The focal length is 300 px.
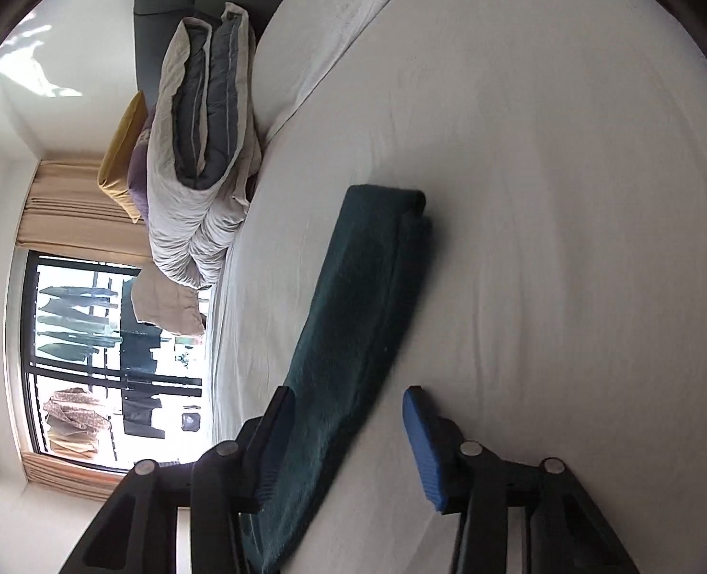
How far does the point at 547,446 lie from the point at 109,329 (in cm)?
342.1

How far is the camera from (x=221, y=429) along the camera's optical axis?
1.765 ft

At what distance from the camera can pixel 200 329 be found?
6.178ft

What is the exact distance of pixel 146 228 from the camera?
1.808m

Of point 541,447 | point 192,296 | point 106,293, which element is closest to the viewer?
point 541,447

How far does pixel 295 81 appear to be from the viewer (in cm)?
46.5

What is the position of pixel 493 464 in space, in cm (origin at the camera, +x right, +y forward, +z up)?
(3.7, 6.0, -4.5)

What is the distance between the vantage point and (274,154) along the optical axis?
1.619ft

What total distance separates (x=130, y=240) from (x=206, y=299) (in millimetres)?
801

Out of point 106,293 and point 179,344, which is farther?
point 179,344

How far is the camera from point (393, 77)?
0.174m

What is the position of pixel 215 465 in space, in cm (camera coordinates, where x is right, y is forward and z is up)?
(-3.6, 6.0, -4.6)

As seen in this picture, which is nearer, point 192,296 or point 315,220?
point 315,220

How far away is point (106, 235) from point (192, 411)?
101.36 inches

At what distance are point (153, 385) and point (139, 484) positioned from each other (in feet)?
8.693

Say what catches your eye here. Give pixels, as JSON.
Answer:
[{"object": "sheet", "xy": [564, 224]}]

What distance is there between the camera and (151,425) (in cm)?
284.6

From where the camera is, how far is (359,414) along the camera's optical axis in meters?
0.132
